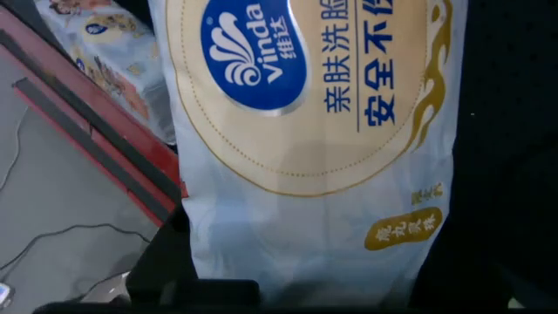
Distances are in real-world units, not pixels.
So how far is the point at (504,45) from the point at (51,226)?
146.2 centimetres.

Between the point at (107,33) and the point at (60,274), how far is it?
112.8 centimetres.

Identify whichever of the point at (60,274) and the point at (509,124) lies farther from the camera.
The point at (60,274).

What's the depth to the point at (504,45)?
30.9 centimetres.

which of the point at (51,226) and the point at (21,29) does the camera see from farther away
The point at (51,226).

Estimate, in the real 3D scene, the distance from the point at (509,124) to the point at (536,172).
7.0 centimetres.

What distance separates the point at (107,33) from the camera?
32.1 centimetres.

